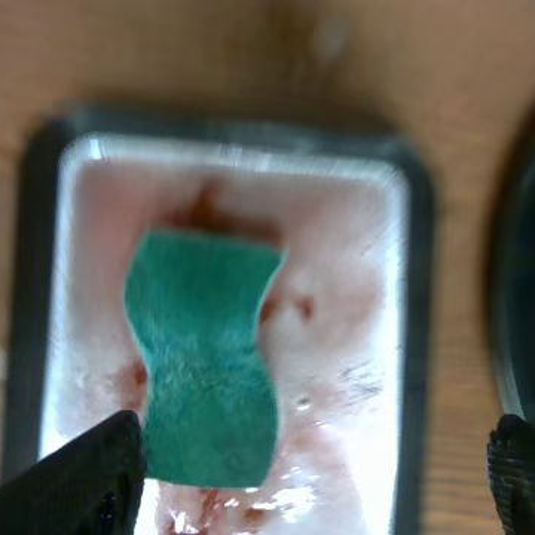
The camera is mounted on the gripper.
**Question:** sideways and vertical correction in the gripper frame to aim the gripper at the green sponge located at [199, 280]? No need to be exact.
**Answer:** 55 millimeters to the left, 34 millimeters down.

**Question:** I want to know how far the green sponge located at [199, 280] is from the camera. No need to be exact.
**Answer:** 229 millimeters.

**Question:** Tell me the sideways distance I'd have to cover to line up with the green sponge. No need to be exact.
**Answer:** 55 millimeters to the left.

